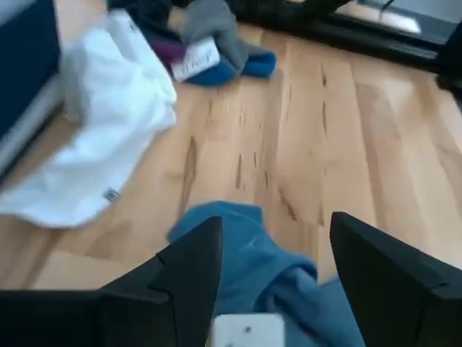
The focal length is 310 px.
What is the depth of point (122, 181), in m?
0.226
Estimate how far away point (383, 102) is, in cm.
37.0
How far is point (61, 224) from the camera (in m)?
0.189
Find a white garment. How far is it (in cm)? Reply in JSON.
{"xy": [116, 81], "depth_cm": 23.0}
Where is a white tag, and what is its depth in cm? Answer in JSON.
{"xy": [202, 58], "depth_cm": 31.6}
